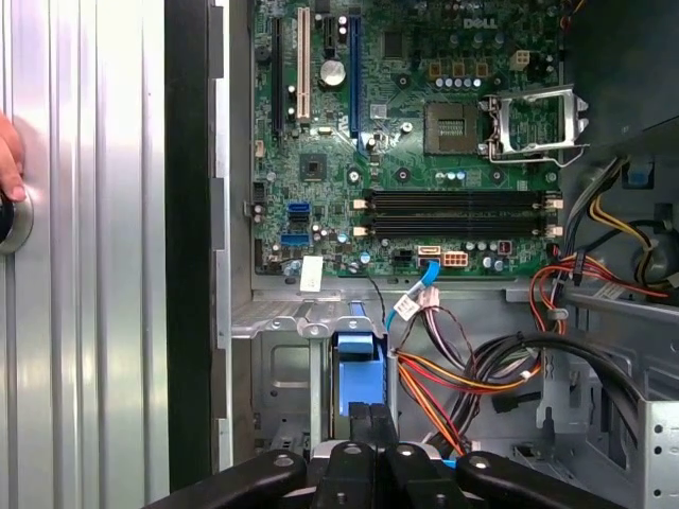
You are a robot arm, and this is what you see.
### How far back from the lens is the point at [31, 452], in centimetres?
around 35.9 cm

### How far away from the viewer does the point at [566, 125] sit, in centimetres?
around 30.9 cm

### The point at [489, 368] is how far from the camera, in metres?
around 0.303 m

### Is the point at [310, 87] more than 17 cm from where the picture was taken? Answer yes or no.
yes

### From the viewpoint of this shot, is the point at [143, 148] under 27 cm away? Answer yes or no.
no

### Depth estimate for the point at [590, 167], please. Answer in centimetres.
around 34.3 cm

